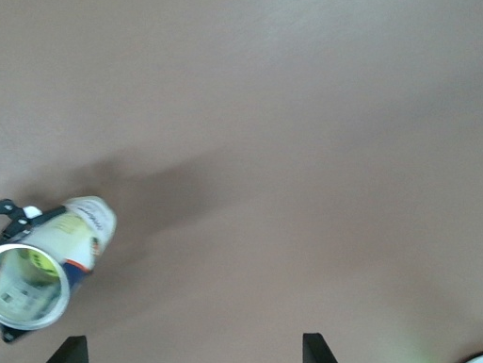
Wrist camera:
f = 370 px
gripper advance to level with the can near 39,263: 7 in
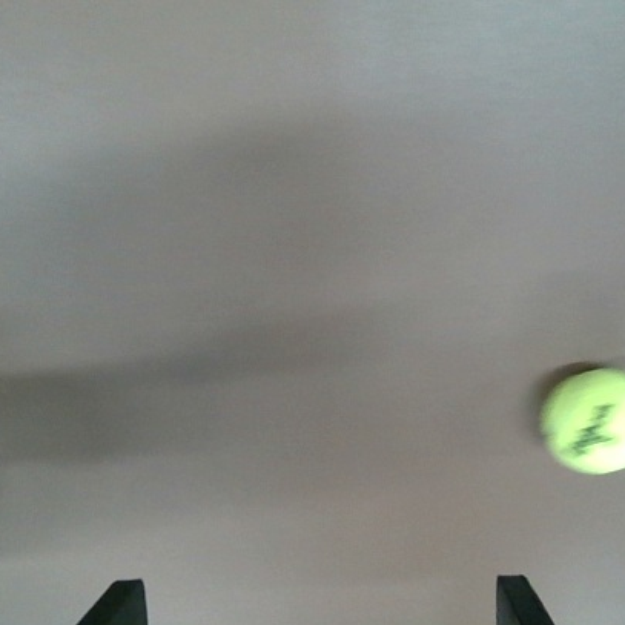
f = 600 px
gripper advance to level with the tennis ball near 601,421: 8 in
